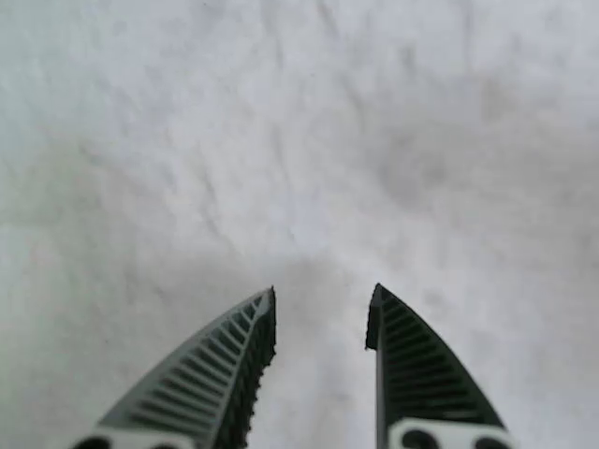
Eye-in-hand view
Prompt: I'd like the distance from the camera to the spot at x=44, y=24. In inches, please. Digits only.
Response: 7.0

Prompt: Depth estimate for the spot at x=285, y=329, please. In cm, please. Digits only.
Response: 15.8

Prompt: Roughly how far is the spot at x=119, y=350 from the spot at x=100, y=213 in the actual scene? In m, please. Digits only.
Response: 0.056

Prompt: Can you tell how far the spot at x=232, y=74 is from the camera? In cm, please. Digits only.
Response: 16.3

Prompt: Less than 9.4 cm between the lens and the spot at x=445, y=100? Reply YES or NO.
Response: NO

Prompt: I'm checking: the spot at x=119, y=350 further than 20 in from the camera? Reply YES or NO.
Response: NO

